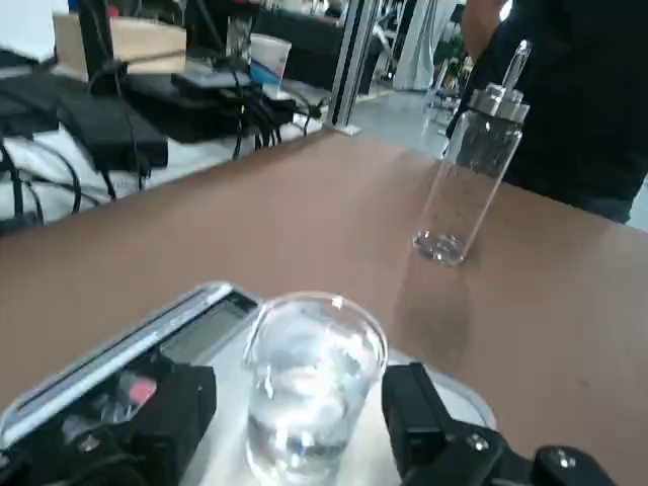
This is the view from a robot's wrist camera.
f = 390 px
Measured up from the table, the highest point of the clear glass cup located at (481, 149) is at 144 millimetres.
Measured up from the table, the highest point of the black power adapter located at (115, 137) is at 30 millimetres.
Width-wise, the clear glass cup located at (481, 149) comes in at 58 millimetres.
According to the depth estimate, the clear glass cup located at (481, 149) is 350 millimetres from the camera.
